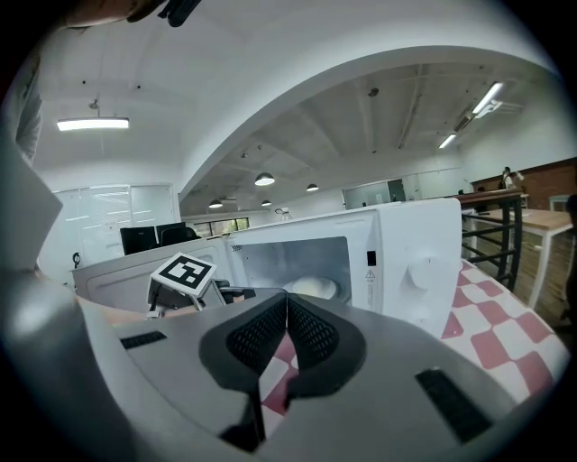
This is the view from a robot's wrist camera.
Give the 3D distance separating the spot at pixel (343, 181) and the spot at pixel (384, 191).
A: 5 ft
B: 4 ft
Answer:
A
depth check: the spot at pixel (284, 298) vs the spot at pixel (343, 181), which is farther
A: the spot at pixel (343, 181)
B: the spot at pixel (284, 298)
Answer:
A
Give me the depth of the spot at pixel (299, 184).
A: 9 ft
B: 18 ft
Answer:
B
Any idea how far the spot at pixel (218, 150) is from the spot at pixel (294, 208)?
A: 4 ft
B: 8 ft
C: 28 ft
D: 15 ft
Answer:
D
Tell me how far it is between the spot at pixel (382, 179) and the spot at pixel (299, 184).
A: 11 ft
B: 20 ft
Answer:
A
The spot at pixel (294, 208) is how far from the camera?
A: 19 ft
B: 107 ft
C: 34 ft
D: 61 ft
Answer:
A
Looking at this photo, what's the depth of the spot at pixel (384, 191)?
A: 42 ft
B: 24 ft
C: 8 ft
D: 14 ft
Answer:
D
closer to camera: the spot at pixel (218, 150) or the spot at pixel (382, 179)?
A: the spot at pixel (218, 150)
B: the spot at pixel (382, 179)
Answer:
A
